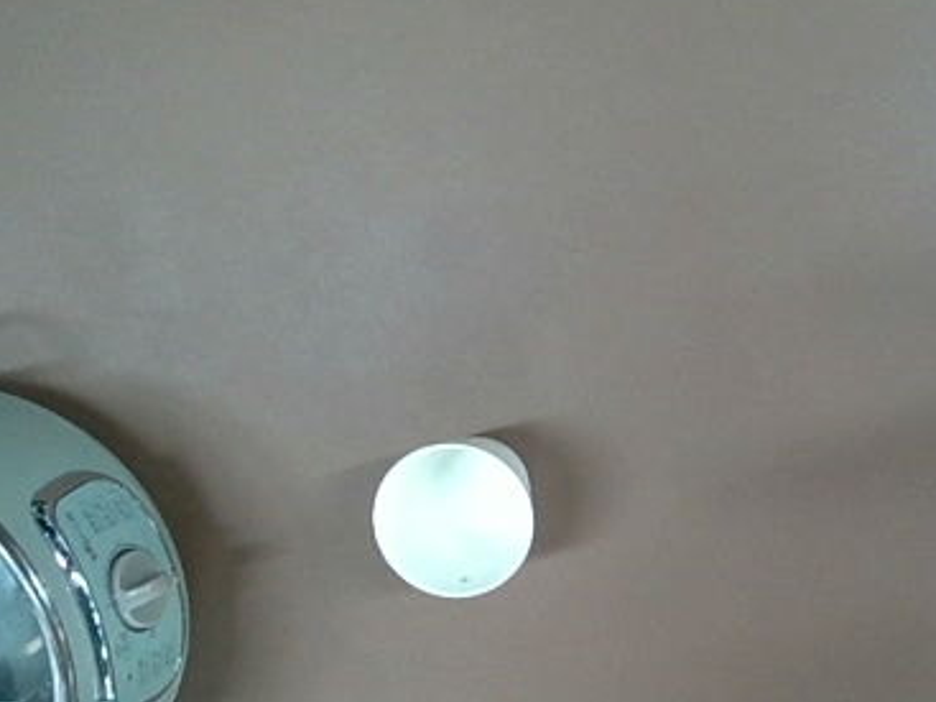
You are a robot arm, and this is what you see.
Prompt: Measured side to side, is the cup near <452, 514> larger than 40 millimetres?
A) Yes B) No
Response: A) Yes

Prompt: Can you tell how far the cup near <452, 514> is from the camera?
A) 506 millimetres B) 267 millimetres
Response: A) 506 millimetres

